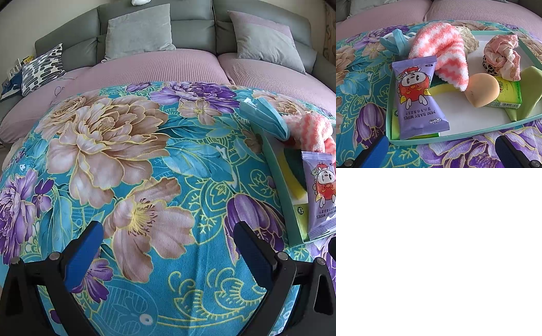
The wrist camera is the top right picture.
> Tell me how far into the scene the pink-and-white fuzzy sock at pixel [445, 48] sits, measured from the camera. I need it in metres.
0.189
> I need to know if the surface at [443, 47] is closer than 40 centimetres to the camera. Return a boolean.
True
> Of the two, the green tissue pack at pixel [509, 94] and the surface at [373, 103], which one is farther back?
surface at [373, 103]
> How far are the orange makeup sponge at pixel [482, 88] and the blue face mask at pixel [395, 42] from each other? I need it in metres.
0.174
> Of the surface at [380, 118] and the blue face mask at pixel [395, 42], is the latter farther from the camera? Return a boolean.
True
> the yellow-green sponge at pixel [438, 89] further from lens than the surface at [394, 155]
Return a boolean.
True
